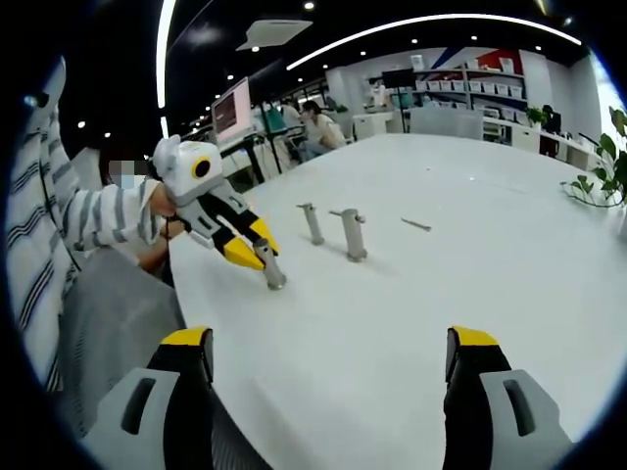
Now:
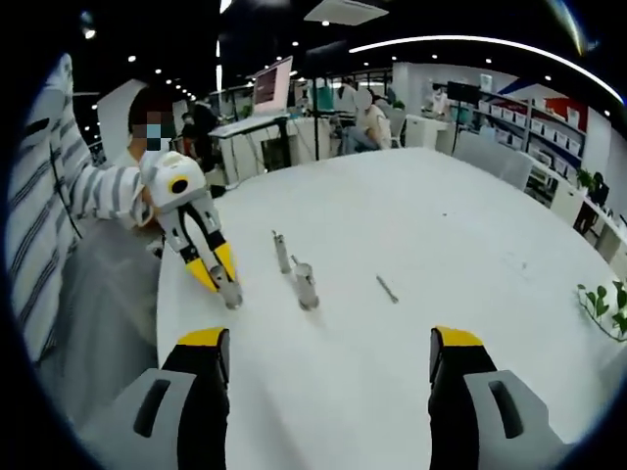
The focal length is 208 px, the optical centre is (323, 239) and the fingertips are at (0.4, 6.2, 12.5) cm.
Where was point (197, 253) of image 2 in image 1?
[232, 233]
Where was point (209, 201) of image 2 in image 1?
[229, 188]
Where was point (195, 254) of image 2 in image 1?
[230, 234]
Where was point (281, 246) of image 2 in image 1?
[312, 213]
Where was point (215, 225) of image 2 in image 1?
[242, 206]
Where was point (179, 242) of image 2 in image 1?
[209, 227]
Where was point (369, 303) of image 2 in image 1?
[408, 238]
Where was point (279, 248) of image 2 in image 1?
[310, 216]
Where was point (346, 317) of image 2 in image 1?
[396, 254]
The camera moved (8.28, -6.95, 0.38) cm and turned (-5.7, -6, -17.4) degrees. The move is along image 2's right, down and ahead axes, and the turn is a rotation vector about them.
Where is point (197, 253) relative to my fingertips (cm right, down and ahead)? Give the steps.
Match in image 1: (232, 233)
Lens distortion: too large to triangulate
Depth by eye: about 21.9 cm
Right of the camera: about -15.3 cm
Down from the camera: about 1.7 cm
From the fingertips = (right, down, depth) - fingertips = (-15.3, 1.7, 21.9) - (0.4, 6.2, 12.5) = (-15.7, -4.5, 9.4) cm
Is that point where the fingertips would close? no
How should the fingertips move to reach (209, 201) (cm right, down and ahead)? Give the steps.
Match in image 1: (229, 188)
Lens distortion: too large to triangulate
Depth by eye: about 24.9 cm
Right of the camera: about -15.6 cm
Down from the camera: about -5.2 cm
From the fingertips = (right, down, depth) - fingertips = (-15.6, -5.2, 24.9) - (0.4, 6.2, 12.5) = (-16.0, -11.4, 12.4) cm
Is that point where the fingertips would close? no
